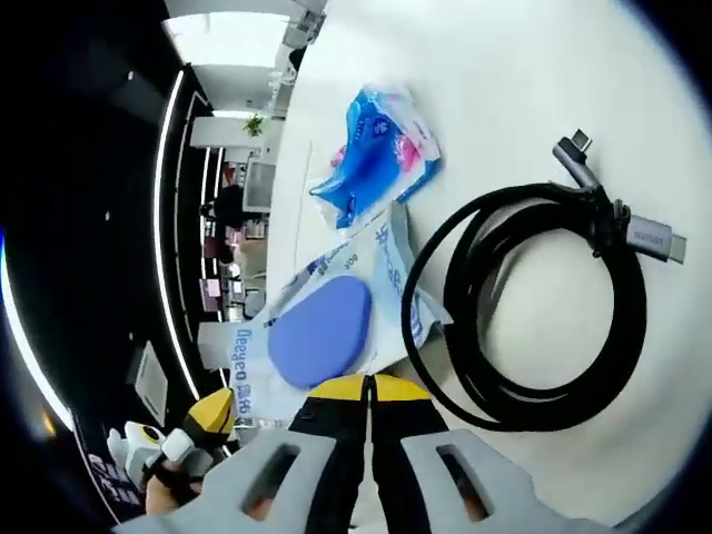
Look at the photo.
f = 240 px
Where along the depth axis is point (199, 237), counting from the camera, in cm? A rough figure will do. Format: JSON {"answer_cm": 472}
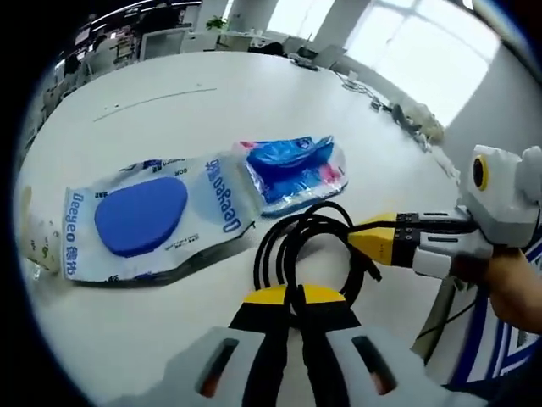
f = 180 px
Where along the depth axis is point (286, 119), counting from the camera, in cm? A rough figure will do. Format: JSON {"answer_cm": 30}
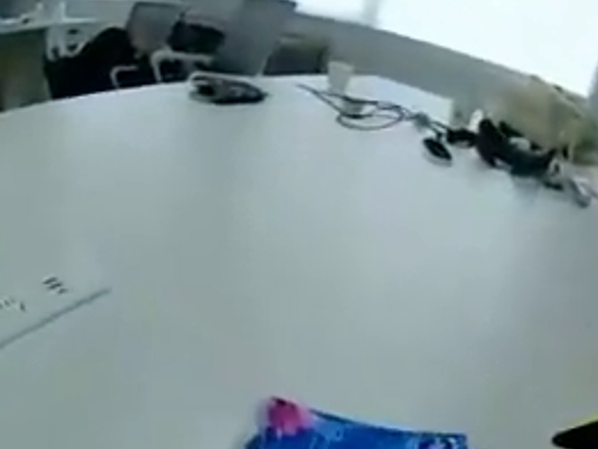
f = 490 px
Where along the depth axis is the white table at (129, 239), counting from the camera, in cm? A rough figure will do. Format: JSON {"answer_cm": 43}
